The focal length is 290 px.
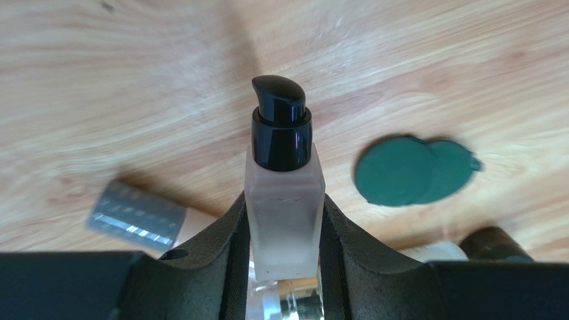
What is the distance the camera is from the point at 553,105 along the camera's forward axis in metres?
0.183

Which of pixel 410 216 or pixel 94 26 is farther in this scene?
pixel 410 216

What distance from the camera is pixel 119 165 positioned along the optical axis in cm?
17.4

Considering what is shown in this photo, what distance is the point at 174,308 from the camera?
2.01 inches

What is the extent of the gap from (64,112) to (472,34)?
0.731ft

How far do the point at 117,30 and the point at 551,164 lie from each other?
0.957 ft

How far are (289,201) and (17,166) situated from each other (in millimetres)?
165

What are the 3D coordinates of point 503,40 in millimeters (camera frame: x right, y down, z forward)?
(122, -66, 159)

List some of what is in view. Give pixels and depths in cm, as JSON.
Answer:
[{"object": "frosted beige foundation bottle", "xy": [284, 217], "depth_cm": 11.9}, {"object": "silver cap", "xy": [137, 217], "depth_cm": 16.7}]

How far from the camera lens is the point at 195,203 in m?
0.194

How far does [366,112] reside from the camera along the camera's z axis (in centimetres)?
17.3

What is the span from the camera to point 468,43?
0.158 meters

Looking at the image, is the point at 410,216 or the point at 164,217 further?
the point at 410,216

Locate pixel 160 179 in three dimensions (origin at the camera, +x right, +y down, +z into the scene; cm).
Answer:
(-7.7, 1.2, 18.1)

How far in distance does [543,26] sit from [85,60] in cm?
24.2

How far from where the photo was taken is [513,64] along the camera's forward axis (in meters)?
0.167

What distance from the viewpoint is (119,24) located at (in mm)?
137

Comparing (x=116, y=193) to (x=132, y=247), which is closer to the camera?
(x=116, y=193)
